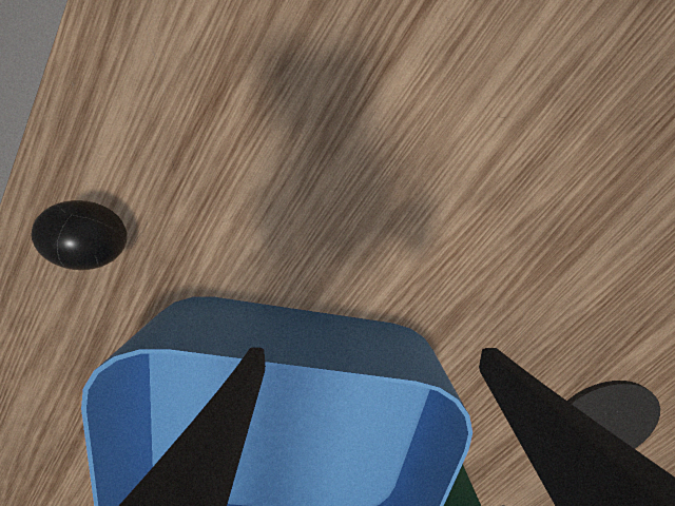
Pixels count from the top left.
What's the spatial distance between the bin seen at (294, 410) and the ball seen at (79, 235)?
around 18.9 cm

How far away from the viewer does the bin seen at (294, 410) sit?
around 22.4 cm

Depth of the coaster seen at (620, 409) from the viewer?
around 23.3 cm

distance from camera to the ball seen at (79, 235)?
around 14.1 cm

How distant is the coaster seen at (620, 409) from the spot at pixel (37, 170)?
around 46.5 cm

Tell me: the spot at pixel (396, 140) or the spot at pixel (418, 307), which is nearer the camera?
the spot at pixel (396, 140)

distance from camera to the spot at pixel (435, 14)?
around 14.6 cm

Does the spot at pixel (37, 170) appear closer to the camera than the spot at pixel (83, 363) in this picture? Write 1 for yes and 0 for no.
1

